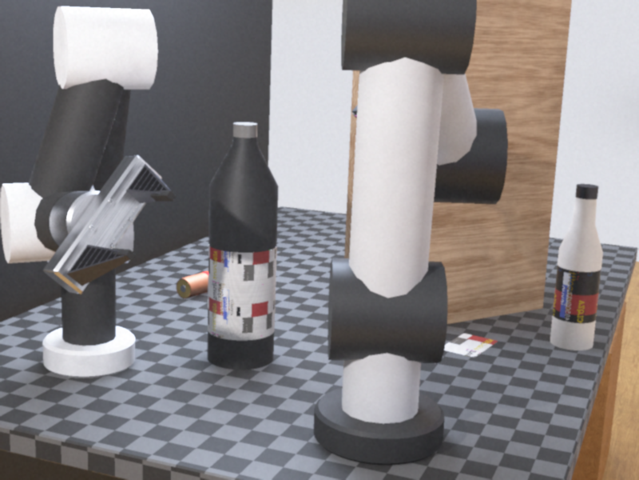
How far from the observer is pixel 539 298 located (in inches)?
60.88

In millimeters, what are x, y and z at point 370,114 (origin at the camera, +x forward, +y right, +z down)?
(918, 48, -119)

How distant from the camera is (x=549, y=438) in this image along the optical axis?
1068 millimetres

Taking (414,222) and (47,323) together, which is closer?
(414,222)

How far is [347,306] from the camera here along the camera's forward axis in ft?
3.166

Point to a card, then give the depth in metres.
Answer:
(469, 345), 1.361 metres

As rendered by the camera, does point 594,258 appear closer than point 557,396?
No

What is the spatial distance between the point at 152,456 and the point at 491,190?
460mm

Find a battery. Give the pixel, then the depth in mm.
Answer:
(192, 285), 1521 mm

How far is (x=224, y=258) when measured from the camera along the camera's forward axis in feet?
3.956

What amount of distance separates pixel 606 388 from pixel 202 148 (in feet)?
3.975

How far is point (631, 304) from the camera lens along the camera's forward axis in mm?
4532

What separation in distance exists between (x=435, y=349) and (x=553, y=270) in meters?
0.884

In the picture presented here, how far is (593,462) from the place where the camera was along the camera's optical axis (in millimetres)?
2487

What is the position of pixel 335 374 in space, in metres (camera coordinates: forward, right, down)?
(1.234, 0.021, 0.172)

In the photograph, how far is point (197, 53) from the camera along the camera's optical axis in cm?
191.3

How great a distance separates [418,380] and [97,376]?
0.415 metres

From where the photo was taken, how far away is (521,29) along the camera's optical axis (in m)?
1.407

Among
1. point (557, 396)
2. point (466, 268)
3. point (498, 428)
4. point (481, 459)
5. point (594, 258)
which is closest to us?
point (481, 459)
